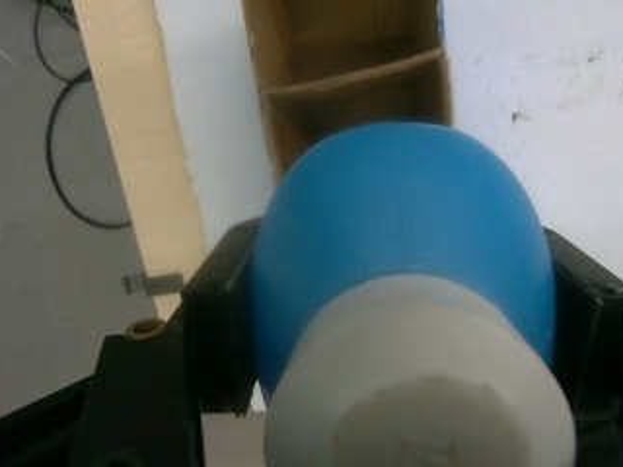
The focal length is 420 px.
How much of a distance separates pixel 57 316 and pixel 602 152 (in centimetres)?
135.2

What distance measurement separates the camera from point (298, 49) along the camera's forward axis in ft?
1.22

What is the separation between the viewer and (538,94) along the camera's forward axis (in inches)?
13.78

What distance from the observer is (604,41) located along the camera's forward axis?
33.3cm

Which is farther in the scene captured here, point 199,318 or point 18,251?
point 18,251

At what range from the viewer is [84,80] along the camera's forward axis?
1.09m

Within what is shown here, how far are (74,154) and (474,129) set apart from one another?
1081 millimetres

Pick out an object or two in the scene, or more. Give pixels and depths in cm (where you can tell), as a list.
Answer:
- cardboard divider [353,82]: 22.4 cm
- white cap [421,374]

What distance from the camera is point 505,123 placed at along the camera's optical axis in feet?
1.18

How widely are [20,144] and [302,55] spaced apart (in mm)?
1081

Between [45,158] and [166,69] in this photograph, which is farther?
[45,158]

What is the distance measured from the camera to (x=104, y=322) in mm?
1228

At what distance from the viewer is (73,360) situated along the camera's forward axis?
4.168 ft

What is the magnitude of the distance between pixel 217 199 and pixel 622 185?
376mm

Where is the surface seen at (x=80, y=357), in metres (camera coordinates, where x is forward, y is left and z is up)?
(1.264, 0.658, -0.355)

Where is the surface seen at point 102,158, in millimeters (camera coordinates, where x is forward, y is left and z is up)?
(1126, 532, 192)

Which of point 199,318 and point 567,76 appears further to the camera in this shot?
point 567,76

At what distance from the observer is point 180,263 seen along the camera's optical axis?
458mm
